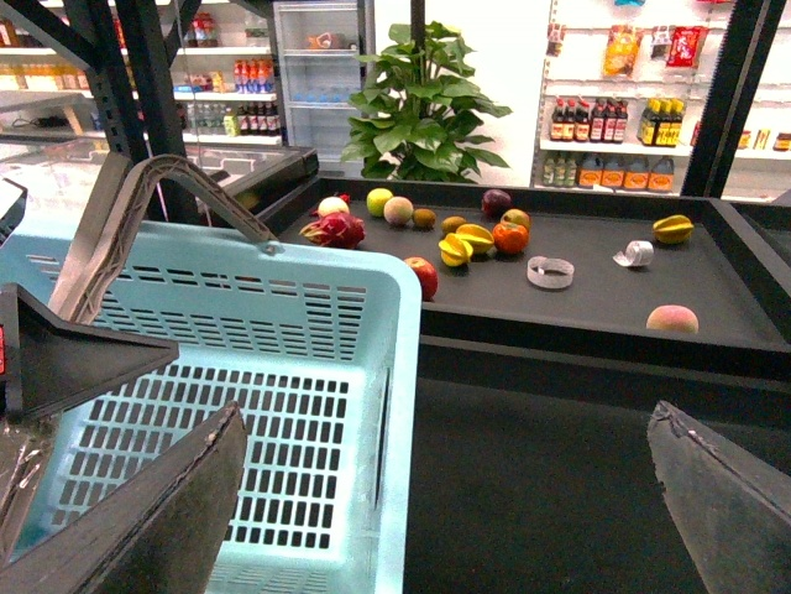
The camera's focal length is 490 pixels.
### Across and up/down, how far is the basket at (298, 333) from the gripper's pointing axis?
left: 106 mm; down: 202 mm

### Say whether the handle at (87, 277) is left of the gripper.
yes

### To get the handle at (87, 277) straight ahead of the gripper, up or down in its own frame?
down

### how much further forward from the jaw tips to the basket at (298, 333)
333 mm

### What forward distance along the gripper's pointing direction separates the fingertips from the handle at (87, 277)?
172 mm

